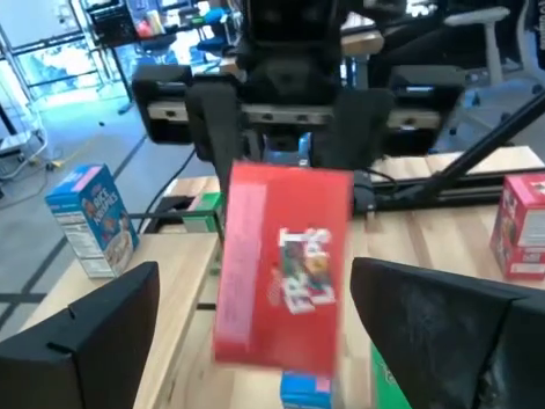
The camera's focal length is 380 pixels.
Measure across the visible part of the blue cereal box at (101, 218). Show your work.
True size ~ 8.3 cm
Edges: (67, 238), (124, 206)
Size in pixels = sqrt((124 - 67)**2 + (238 - 206)**2) = 65 px
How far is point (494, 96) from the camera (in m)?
2.45
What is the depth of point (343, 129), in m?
0.21
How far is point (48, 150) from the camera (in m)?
4.55
